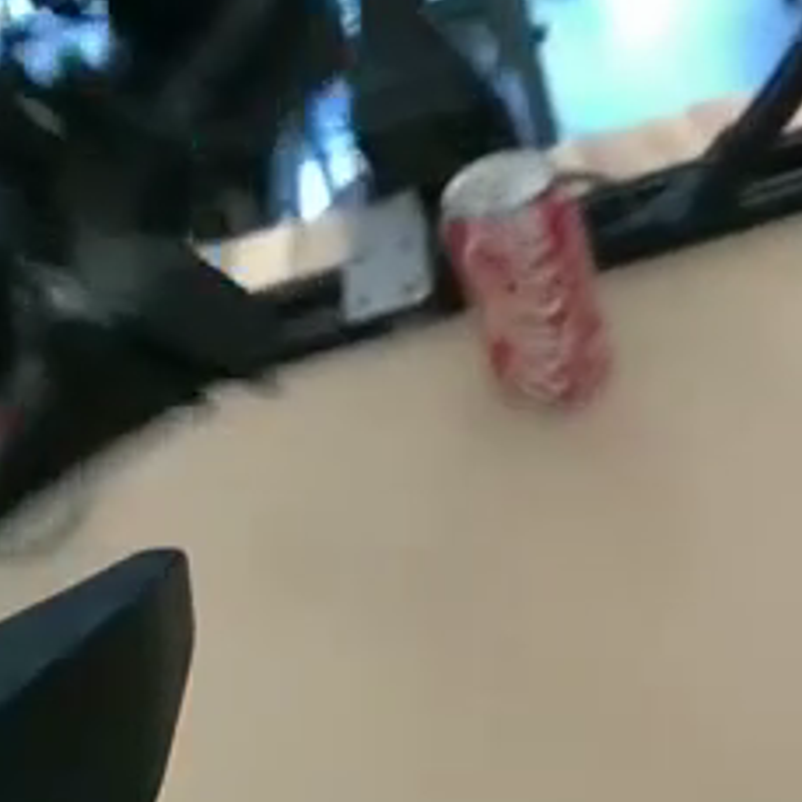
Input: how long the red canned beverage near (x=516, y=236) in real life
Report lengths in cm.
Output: ~13.7 cm
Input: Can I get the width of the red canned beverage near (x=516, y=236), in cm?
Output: ~6.9 cm
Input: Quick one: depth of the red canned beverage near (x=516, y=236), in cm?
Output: ~55.5 cm
